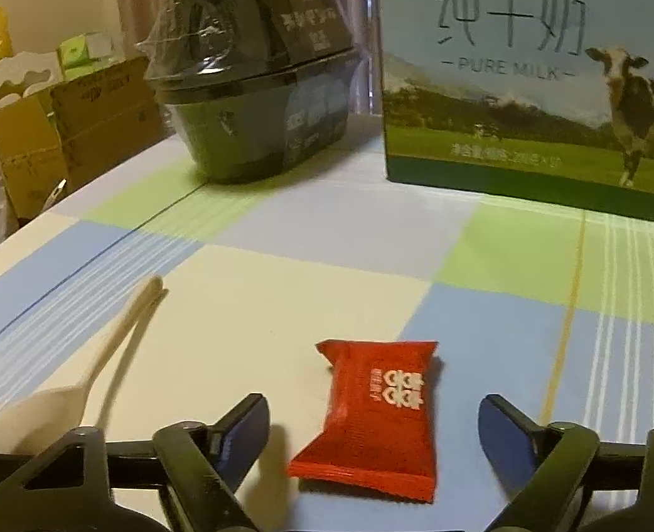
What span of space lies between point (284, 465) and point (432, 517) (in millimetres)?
54

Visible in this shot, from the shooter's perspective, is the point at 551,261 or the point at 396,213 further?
the point at 396,213

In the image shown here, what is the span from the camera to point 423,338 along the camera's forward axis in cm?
19.8

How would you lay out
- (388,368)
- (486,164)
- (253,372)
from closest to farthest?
(388,368), (253,372), (486,164)

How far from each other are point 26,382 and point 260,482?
0.143m

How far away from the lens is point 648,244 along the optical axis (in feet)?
0.776

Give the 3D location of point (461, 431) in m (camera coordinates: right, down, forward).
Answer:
(0.047, 0.058, 0.154)

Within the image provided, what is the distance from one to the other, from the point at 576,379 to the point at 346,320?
0.104m

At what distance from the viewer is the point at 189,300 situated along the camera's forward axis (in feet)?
0.795

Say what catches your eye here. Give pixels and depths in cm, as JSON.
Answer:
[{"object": "spoon", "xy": [61, 403], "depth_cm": 15.5}, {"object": "red snack packet", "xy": [375, 416], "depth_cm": 14.5}]

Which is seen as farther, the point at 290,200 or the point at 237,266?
the point at 290,200

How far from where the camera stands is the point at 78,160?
0.923 metres

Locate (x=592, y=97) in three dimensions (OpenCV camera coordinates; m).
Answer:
(0.157, -0.105, 0.238)

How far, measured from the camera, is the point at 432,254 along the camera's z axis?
0.251m

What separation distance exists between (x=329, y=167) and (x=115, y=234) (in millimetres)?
174

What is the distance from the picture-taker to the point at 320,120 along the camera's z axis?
383mm

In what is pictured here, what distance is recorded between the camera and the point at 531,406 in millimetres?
158

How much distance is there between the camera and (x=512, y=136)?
10.91 inches
